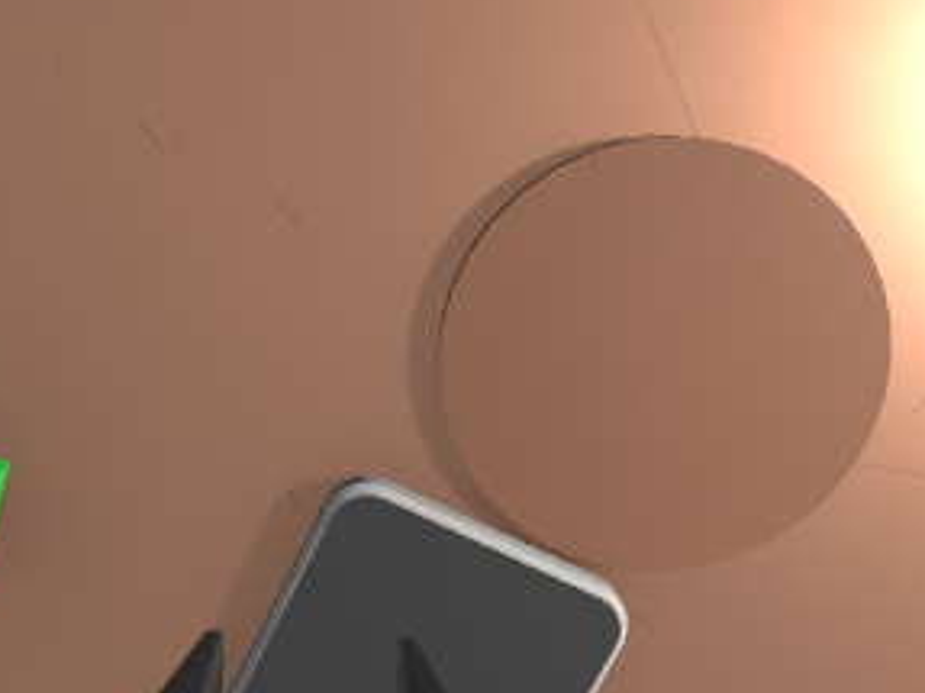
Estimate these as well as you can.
1. How much approach distance remains between the fingertips and the coaster at (665, 352) in cm?
9.9
2. State whether the coaster at (665, 352) appears left or right of the gripper.
right
3. Determine the axial distance between the fingertips and the phone at (336, 691). In cm, please.
9.6
4. Quick one: is the point at (153, 130) leftward of the tool tip?
Yes
5. The phone at (336, 691) is the target. How far do I shift sideways and vertically to align in cm?
0.4 to the right / 6.2 down
6. How far above or below the gripper's pointing line is the coaster at (665, 352) in the wrist camera image in cm?
1.5 up
7. how far do the fingers have to go forward to get to the point at (153, 130)
In cm, please.
10.6
